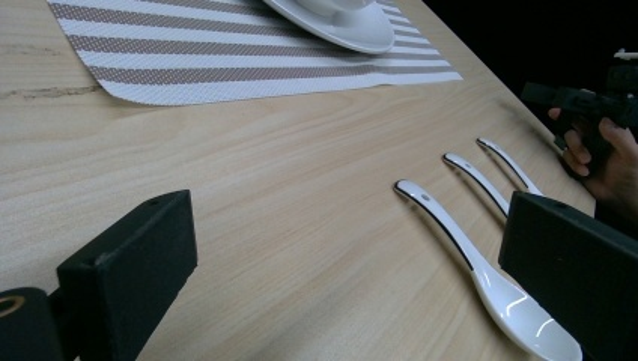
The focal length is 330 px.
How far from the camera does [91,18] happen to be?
0.539 feet

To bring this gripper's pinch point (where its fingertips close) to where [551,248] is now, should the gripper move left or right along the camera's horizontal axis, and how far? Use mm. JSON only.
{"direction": "right", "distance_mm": 45}

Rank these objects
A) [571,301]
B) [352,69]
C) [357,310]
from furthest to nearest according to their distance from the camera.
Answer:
[352,69]
[357,310]
[571,301]

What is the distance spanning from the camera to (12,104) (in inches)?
4.78

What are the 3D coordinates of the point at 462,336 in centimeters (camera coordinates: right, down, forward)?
(7.6, 8.2, 17.1)

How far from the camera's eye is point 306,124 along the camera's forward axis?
0.207 metres

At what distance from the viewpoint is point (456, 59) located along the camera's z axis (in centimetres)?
49.7

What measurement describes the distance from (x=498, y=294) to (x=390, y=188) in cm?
8.7

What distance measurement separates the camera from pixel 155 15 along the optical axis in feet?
0.630

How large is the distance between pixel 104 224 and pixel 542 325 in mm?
221

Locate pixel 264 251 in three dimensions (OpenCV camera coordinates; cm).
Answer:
(-2.4, 3.0, 14.0)

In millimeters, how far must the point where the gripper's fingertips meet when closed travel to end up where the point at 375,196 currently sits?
91

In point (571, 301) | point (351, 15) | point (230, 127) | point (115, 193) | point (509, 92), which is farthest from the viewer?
point (509, 92)

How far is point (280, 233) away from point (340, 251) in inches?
1.28

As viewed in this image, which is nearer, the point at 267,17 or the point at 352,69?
the point at 267,17

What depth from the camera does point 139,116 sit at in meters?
0.146

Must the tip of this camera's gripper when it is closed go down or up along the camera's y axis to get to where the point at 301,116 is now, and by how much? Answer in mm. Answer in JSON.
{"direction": "up", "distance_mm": 48}

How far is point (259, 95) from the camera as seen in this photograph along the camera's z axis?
0.652 feet

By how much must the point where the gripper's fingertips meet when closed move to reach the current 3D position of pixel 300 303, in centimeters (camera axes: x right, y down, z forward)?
(-1.7, 4.3, 2.1)

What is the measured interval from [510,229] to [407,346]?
0.088 meters

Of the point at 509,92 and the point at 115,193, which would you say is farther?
the point at 509,92

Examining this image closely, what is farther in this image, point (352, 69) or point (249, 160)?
point (352, 69)

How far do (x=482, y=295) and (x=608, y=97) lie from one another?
374 mm

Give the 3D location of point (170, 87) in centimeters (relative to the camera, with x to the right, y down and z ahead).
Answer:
(-7.6, -4.7, 16.6)

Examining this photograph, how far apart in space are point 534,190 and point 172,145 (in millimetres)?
324

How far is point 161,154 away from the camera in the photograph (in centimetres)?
14.1

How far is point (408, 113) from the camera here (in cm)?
29.4
